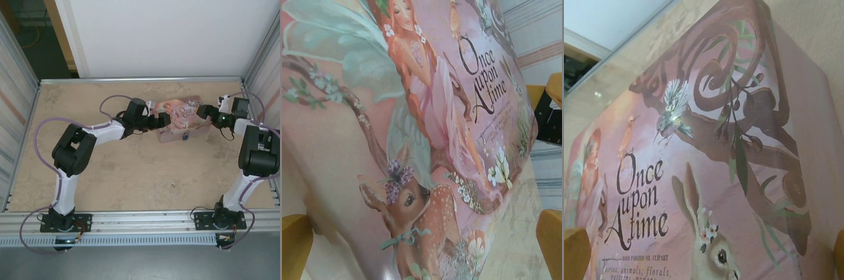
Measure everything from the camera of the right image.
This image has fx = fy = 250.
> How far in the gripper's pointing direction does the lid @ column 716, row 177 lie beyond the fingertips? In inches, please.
around 0.4 inches
